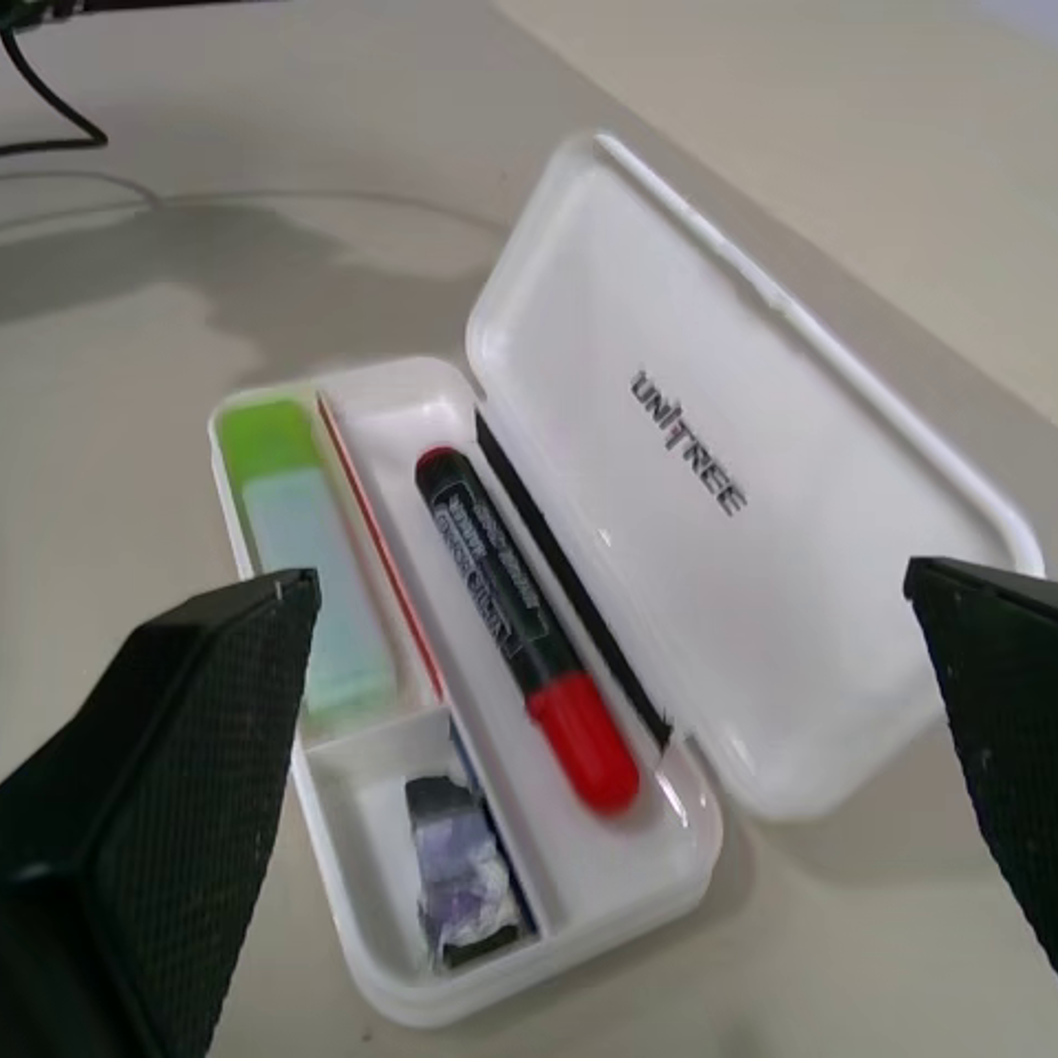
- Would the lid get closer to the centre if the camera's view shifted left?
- no
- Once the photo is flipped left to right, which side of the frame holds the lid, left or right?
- left
